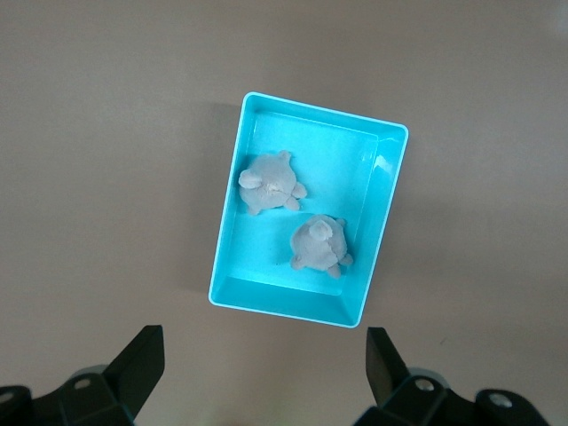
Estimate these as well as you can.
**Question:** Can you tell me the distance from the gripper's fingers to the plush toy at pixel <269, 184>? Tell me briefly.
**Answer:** About 380 millimeters from the plush toy at pixel <269, 184>.

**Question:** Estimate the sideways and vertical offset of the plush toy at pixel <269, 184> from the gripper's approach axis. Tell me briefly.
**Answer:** Shift 17 millimeters to the left and 80 millimeters up.

